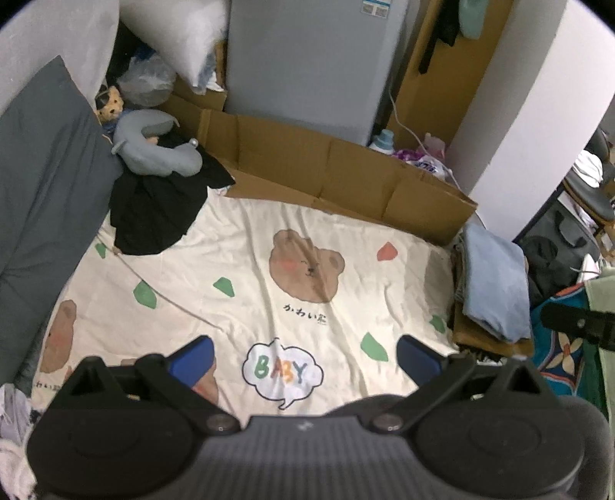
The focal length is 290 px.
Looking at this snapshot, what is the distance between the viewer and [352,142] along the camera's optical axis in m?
0.788

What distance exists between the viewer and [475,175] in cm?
69.2

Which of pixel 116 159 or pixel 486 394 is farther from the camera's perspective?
pixel 116 159

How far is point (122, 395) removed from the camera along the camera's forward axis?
0.064 meters

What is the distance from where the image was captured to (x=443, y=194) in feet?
2.366

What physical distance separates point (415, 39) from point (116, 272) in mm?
1141

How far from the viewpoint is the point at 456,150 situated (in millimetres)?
844

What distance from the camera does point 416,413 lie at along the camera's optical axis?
6.4 centimetres

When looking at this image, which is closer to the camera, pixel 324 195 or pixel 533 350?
pixel 533 350

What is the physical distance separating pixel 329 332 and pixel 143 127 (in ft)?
2.521

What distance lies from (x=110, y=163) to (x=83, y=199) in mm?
122

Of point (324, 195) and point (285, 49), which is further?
point (324, 195)

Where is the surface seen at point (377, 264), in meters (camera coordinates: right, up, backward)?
(0.185, 0.025, -0.777)

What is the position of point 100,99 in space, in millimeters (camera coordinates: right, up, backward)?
(-584, 488, -537)

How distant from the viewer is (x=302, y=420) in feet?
0.203

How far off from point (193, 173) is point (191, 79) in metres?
0.285

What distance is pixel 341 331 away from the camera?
0.645 metres

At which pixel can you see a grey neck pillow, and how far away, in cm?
(153,150), 63.2 cm
